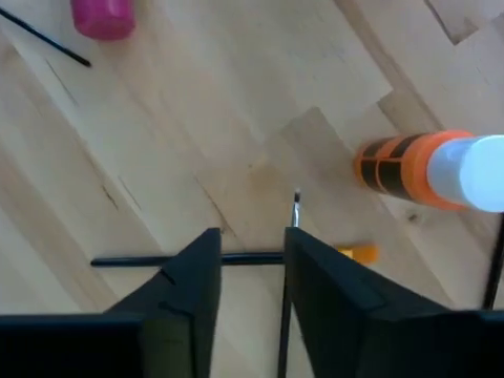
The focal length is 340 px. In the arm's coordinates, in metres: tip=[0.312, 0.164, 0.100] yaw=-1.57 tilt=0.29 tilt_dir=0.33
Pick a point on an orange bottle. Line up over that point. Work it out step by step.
Orange bottle: pixel (418, 172)
Going straight down, the gripper lands at: (260, 199)
Error right in the image: about 0.065 m
Error up in the image: about 0.021 m
Image right, in the arm's axes = (cos(yaw), sin(yaw)) = (cos(-1.57), sin(-1.57)) = (0.001, -1.000)
Image up, in the arm's axes = (-sin(yaw), cos(yaw)) = (1.000, 0.001)
Move = error right * image right + error up * image up = 0.065 * (0.001, -1.000) + 0.021 * (1.000, 0.001) = (0.021, -0.065) m
Target = tip + move = (0.312, 0.164) + (0.021, -0.065) = (0.333, 0.099) m
Distance to move = sqrt(0.021^2 + (-0.065)^2) = 0.068 m
Already lined up (within 0.02 m)? 0.068 >= 0.02, so no
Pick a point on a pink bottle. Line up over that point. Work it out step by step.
Pink bottle: pixel (103, 16)
Going straight down, the gripper lands at: (260, 199)
Error right in the image: about -0.087 m
Error up in the image: about 0.103 m
Image right, in the arm's axes = (cos(yaw), sin(yaw)) = (cos(-1.57), sin(-1.57)) = (0.001, -1.000)
Image up, in the arm's axes = (-sin(yaw), cos(yaw)) = (1.000, 0.001)
Move = error right * image right + error up * image up = -0.087 * (0.001, -1.000) + 0.103 * (1.000, 0.001) = (0.103, 0.087) m
Target = tip + move = (0.312, 0.164) + (0.103, 0.087) = (0.415, 0.251) m
Distance to move = sqrt(0.103^2 + 0.087^2) = 0.135 m
Already lined up (within 0.02 m)? 0.135 >= 0.02, so no
